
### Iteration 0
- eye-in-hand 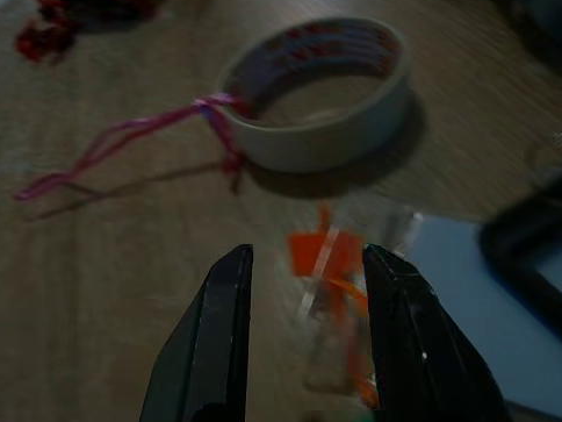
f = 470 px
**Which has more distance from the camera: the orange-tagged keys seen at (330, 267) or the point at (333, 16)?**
point at (333, 16)

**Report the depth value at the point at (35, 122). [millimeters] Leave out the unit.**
292


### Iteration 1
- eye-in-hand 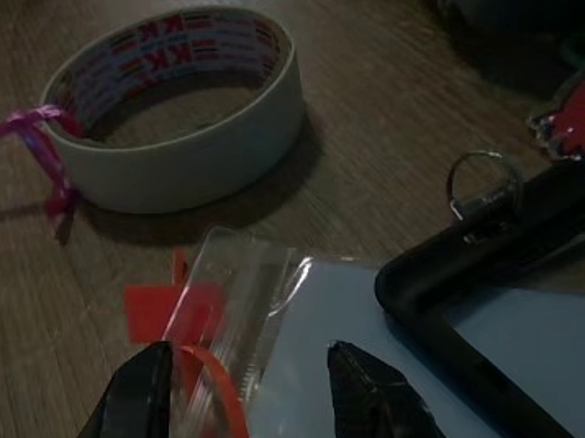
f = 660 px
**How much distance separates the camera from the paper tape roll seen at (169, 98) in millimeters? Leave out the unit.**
245

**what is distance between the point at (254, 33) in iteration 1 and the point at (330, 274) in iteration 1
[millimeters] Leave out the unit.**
104

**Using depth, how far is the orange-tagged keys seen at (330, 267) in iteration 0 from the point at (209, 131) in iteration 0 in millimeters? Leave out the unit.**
105

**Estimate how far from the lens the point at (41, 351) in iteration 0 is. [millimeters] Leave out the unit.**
176

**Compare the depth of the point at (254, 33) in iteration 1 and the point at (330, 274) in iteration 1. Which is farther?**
point at (254, 33) in iteration 1

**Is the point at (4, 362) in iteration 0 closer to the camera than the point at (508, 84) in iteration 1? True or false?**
true

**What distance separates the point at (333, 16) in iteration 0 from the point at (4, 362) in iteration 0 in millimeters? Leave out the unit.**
210

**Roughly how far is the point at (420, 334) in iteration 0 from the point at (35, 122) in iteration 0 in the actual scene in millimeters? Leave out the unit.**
291

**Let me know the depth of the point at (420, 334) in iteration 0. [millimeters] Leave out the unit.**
77

